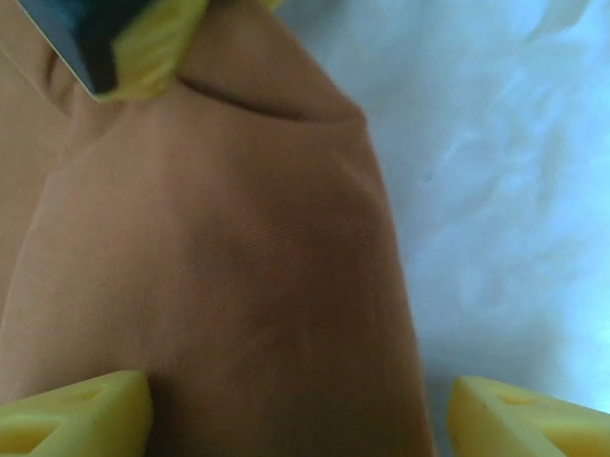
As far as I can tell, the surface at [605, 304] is 12 cm from the camera.
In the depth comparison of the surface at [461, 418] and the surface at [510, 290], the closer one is the surface at [461, 418].
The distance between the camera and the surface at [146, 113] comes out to 11 cm.
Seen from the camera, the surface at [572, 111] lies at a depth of 12 cm.
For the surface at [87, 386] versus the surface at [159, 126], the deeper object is the surface at [159, 126].
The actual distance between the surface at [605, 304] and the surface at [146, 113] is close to 13 cm.
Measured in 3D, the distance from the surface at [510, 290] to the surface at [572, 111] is 5 cm.
